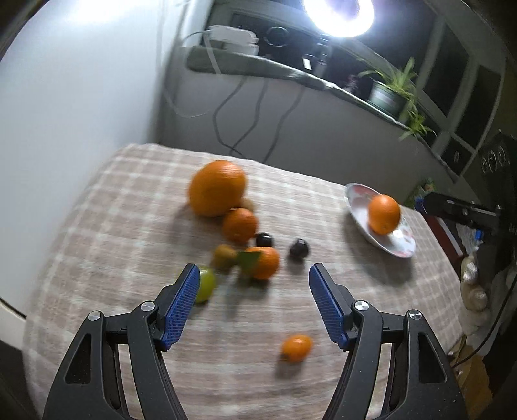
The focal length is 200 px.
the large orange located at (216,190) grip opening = 62 mm
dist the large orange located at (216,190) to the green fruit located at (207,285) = 95 mm
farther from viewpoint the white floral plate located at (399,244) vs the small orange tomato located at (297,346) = the white floral plate
